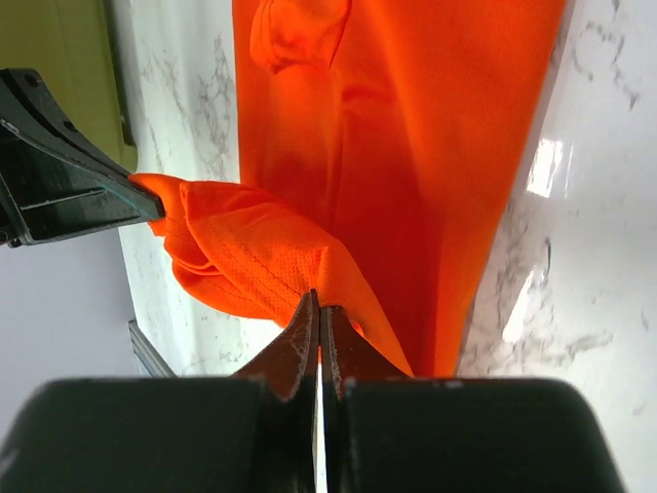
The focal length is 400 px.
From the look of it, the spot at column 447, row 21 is 16.2 cm from the camera.
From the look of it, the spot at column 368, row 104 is 20.5 cm from the camera.
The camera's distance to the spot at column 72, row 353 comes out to 78.9 cm.
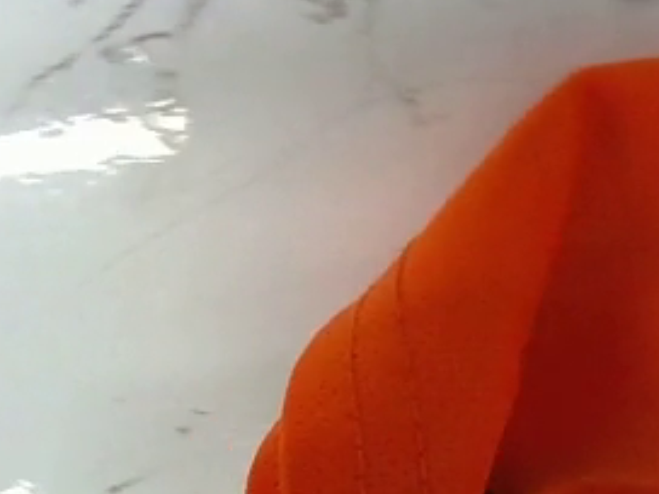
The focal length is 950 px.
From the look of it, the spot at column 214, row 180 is 14.0 cm from the camera.
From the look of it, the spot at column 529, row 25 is 13.3 cm from the camera.
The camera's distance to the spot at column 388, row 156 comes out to 13.9 cm.
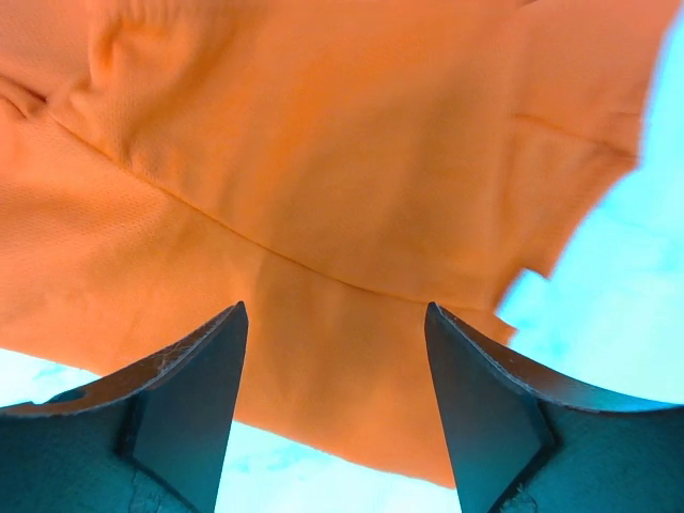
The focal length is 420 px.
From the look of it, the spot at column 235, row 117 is 14.9 cm from the camera.
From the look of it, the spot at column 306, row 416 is 18.6 cm from the camera.
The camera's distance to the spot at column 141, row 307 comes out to 16.4 cm.
